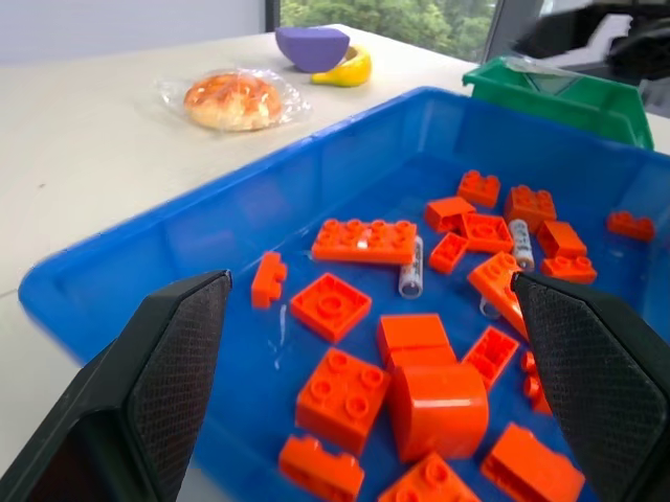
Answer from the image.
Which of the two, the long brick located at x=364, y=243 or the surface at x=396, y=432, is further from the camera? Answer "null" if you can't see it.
long brick located at x=364, y=243
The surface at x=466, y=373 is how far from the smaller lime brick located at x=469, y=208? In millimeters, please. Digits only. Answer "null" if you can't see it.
null
